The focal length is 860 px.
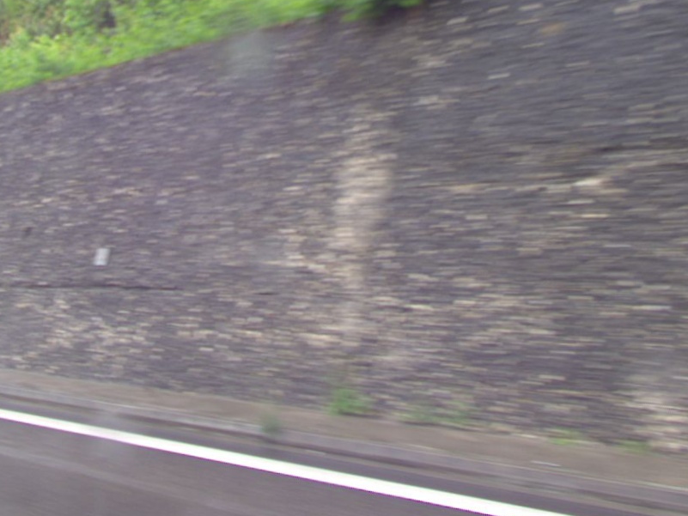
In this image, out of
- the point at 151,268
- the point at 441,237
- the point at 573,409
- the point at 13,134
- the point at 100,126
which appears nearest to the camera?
the point at 573,409

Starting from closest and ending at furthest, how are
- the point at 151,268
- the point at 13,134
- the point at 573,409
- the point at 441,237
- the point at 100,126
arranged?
the point at 573,409
the point at 441,237
the point at 151,268
the point at 100,126
the point at 13,134

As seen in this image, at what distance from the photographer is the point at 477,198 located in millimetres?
7950

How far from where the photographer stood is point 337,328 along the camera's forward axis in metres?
8.28

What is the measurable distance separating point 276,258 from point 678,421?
12.9 ft

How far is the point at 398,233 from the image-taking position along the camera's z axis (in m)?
8.30

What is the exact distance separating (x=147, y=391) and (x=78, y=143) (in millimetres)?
3916

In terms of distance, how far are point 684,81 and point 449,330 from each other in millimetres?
2619

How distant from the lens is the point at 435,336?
25.4 feet

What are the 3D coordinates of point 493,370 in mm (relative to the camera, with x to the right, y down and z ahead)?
(1184, 895, 7333)

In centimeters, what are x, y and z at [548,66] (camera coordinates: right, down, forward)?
(175, -164, 800)

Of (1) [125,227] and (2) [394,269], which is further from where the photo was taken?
(1) [125,227]

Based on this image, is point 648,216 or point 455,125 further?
point 455,125

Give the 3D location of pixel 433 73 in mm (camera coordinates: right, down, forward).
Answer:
(821, -1725, 8549)

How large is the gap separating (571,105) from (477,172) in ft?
3.07

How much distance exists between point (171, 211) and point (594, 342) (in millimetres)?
5050

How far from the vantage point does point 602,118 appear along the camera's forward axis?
7.51 m

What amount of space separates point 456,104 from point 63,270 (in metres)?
5.50

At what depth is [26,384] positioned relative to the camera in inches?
394

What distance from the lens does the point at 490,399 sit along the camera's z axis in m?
7.24

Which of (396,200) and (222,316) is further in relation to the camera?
(222,316)

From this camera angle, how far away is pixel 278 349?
854cm

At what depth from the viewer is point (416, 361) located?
25.4 ft
